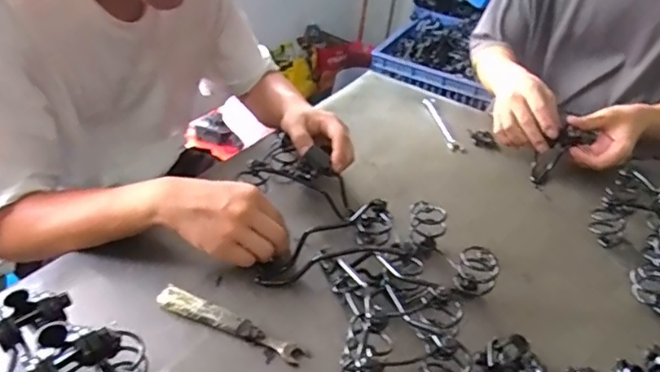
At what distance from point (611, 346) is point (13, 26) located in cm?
76.9

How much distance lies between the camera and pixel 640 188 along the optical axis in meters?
0.765

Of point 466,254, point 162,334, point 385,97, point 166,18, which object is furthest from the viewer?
point 385,97

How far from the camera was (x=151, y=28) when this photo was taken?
2.684ft

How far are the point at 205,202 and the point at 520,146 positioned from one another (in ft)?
1.766

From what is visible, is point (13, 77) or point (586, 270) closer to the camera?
point (13, 77)

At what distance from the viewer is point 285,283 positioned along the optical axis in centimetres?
61.9

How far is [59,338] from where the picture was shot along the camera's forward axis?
1.417 ft

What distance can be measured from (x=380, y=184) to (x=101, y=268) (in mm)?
386

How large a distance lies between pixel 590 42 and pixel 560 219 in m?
0.469

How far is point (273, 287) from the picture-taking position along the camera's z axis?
619 mm

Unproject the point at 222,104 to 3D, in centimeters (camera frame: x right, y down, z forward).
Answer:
(-28.9, -22.0, 145.1)

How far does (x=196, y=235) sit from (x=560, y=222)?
487 millimetres

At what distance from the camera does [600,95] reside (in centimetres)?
106.9

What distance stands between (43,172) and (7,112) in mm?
89

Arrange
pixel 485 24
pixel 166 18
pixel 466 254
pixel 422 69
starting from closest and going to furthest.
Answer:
pixel 466 254, pixel 166 18, pixel 485 24, pixel 422 69

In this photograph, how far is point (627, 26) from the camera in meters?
0.994

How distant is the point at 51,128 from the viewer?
636 mm

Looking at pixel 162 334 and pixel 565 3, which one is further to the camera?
pixel 565 3

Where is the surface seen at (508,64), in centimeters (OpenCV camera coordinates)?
(38.2, -26.0, 115.5)

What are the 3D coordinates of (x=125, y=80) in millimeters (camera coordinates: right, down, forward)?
(-322, -166, 851)

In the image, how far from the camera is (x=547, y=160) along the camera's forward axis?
862 mm

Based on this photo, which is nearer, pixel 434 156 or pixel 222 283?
pixel 222 283
